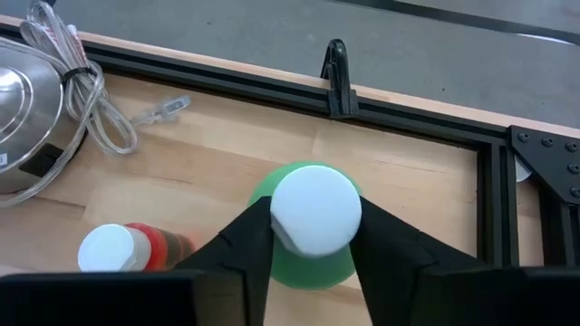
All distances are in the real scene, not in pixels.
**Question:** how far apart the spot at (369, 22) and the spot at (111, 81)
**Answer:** Best guess: 140.3 centimeters.

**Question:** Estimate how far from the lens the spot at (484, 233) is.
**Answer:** Somewhere near 24.1 centimeters.

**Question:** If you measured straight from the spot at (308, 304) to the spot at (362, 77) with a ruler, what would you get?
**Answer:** Approximately 122.9 centimeters.

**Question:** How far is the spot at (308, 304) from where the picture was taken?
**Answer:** Depth: 22.5 centimeters.

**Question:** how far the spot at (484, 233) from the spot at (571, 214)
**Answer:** 7.2 centimeters

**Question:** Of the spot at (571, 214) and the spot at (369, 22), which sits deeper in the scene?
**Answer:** The spot at (369, 22) is the more distant one.

